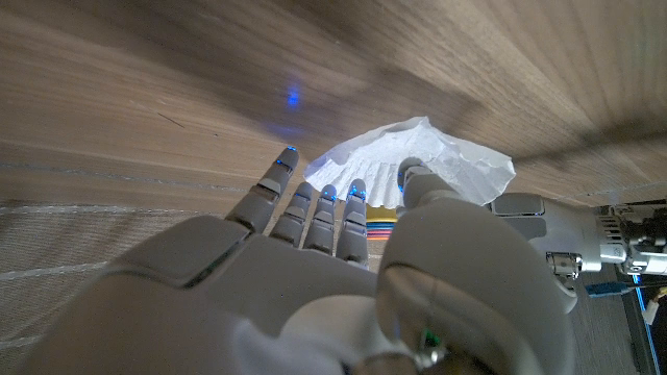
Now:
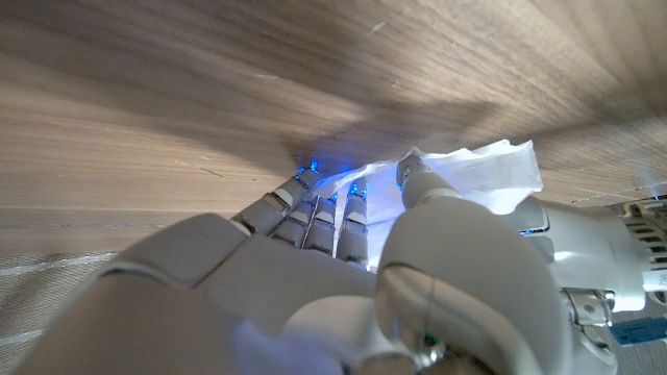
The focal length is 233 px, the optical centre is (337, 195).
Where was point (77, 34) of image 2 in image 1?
out of view
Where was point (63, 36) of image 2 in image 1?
out of view
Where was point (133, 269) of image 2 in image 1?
on the gripper
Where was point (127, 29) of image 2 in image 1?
out of view
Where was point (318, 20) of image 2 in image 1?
out of view
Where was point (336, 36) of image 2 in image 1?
out of view
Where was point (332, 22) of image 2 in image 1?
out of view
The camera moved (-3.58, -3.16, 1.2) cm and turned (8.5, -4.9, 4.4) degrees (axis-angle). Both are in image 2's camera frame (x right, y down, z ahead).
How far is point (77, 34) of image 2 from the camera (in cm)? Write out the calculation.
Same point in image 1: out of view, so can't triangulate
Depth ≈ 7.0 cm
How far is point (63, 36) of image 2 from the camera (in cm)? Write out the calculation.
Same point in image 1: out of view, so can't triangulate
Depth ≈ 7.0 cm
